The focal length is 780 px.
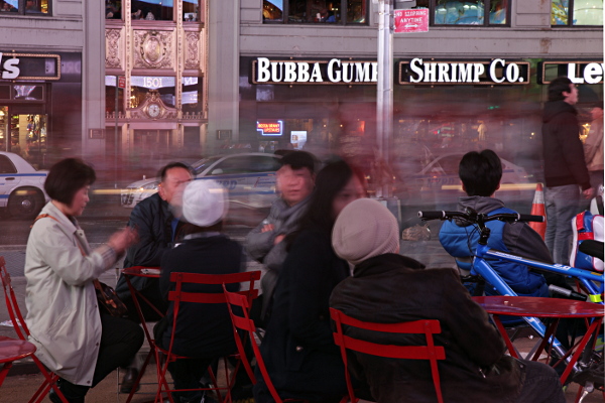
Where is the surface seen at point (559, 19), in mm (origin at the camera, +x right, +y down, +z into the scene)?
(5846, -4146, 17672)

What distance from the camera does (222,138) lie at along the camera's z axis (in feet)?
56.9

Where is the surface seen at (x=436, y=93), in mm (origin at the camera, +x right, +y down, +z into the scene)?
(3068, -2489, 17812)

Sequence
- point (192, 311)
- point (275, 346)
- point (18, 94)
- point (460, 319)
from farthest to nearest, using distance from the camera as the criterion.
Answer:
point (18, 94) → point (192, 311) → point (275, 346) → point (460, 319)

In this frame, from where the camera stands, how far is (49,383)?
11.5ft

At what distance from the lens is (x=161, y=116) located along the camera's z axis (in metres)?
18.5

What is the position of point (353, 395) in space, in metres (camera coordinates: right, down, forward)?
(0.19, 0.74, 2.94)

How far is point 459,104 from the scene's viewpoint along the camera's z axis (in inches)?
706

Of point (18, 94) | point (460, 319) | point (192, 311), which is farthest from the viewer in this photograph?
point (18, 94)

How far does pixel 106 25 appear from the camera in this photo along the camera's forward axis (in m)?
17.9

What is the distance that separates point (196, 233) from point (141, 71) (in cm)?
1523

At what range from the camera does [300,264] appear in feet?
9.88

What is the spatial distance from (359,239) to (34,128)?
15487 mm

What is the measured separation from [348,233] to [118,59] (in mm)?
16322

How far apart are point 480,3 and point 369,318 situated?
16.5 metres

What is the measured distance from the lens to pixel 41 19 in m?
16.5

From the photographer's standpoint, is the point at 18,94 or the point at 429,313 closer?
the point at 429,313

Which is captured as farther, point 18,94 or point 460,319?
point 18,94

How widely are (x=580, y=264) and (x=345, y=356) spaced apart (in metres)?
2.17

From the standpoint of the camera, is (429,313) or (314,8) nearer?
(429,313)

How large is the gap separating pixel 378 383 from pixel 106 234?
33.7ft

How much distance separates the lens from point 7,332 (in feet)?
18.4

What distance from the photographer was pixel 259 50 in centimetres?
1730
